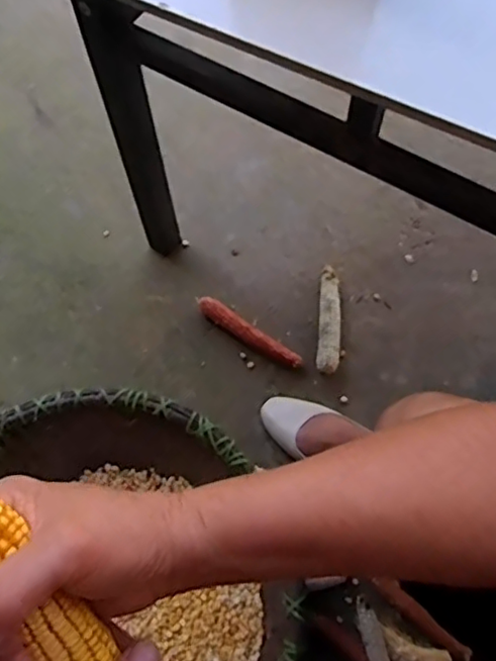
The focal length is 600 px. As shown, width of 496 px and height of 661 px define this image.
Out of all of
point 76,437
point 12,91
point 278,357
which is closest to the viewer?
point 76,437

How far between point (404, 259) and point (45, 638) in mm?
830

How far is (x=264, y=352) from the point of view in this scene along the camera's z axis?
2.983 ft

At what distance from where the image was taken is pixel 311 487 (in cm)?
29.6

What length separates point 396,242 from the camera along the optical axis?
99.1 centimetres

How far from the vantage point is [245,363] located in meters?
0.912

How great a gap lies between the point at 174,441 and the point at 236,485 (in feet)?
1.658

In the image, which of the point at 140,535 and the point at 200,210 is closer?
the point at 140,535

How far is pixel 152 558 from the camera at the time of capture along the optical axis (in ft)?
0.876

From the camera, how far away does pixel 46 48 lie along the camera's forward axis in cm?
116.2

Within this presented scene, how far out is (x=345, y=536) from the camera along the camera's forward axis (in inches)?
11.38

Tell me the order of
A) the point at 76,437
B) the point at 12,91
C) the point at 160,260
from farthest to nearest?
the point at 12,91 → the point at 160,260 → the point at 76,437

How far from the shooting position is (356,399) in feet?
2.903

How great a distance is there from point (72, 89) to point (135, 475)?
71.8 centimetres

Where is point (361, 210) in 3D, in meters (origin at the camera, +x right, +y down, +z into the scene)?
(0.190, -0.201, 1.016)

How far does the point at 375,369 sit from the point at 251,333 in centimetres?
19.5

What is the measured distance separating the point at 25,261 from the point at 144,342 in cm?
26.5

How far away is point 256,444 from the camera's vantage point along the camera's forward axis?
86.5 centimetres

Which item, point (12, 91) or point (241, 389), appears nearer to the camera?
point (241, 389)

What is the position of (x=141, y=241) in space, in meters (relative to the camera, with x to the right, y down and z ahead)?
(-0.175, -0.148, 1.002)

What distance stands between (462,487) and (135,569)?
15.7 centimetres

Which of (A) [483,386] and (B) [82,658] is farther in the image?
(A) [483,386]

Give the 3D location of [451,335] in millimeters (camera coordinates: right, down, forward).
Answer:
(311, 7, 922)
